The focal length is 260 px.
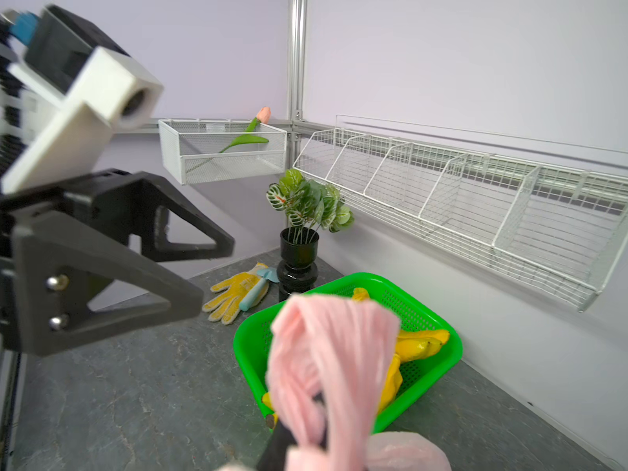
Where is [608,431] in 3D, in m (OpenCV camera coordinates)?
(0.465, 0.290, 0.437)

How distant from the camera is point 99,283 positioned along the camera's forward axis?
12.1 centimetres

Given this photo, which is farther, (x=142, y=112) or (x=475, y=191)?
(x=475, y=191)

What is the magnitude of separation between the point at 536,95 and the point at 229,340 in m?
0.682

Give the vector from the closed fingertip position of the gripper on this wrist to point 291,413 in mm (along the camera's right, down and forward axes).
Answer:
(-4, -5, -27)

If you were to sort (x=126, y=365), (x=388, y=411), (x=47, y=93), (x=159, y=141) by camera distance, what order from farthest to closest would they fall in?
(x=159, y=141) → (x=126, y=365) → (x=388, y=411) → (x=47, y=93)

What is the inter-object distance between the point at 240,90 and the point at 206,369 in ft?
2.067

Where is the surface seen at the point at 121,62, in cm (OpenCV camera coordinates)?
(-8.2, -6.9, 10.8)

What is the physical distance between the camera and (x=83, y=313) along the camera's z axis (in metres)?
0.116

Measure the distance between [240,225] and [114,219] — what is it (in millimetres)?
684

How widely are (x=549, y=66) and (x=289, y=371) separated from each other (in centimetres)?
54.5

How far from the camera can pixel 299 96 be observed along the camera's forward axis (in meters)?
0.797

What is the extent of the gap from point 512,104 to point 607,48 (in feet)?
0.355

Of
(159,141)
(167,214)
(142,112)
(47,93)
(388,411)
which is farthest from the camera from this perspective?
(159,141)

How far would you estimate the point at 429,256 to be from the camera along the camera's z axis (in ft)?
2.003

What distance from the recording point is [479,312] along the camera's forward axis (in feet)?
1.804

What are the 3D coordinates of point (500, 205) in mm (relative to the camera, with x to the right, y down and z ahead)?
(332, -50, 479)

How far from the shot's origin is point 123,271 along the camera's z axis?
0.111 meters

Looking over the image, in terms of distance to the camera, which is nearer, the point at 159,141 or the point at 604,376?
the point at 604,376

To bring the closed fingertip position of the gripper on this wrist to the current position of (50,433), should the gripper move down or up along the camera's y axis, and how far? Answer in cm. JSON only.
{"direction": "down", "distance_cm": 23.0}

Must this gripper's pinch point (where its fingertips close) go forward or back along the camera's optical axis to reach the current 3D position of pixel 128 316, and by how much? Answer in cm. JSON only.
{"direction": "forward", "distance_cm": 1.9}

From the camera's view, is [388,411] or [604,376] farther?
[604,376]

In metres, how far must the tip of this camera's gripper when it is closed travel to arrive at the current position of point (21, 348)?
0.120

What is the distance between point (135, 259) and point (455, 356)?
50.6 cm

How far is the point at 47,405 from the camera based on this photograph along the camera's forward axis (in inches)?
16.80

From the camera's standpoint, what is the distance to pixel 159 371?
49.4 cm

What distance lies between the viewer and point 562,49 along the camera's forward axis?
1.243 feet
